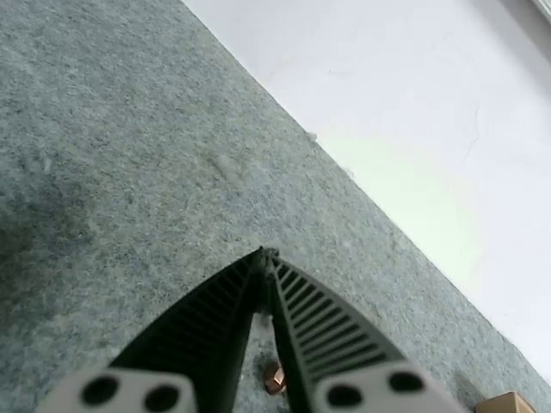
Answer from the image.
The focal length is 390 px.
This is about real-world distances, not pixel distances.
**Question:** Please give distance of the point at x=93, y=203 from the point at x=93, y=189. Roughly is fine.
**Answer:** 0.01 metres.

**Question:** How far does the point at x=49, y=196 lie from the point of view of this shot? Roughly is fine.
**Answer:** 0.21 metres.

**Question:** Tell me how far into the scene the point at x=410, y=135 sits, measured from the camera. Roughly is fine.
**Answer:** 0.42 metres.

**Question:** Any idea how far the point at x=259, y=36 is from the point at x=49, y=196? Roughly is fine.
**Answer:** 0.30 metres.

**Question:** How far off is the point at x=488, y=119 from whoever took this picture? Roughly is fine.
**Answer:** 0.39 metres.

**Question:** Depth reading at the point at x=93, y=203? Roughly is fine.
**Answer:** 0.22 metres.

